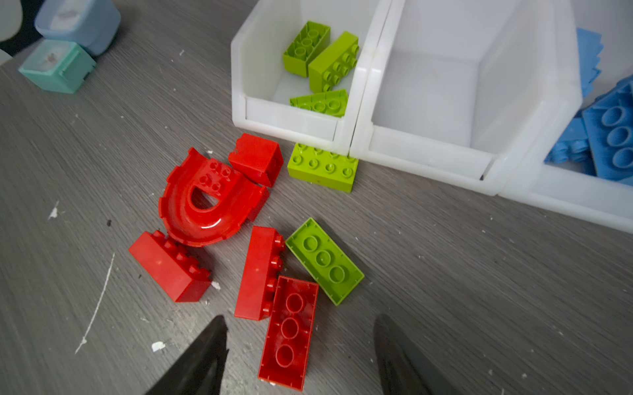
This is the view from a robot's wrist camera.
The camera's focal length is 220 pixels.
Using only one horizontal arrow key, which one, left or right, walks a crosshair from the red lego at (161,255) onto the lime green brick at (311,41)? right
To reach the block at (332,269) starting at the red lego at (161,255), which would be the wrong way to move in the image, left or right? left
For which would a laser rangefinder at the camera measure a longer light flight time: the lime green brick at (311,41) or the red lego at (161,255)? the lime green brick
